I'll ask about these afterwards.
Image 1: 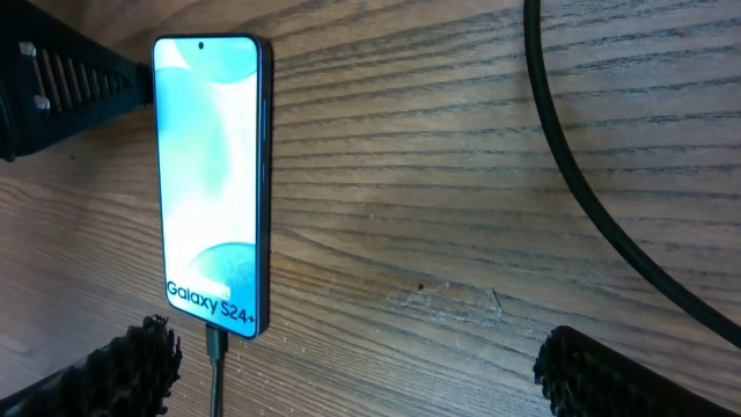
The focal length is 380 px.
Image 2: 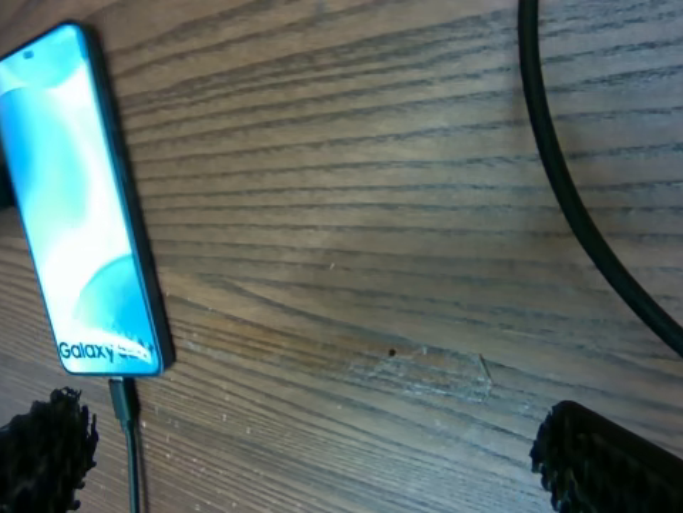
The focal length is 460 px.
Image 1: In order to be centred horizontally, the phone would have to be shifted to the right.
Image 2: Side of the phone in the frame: left.
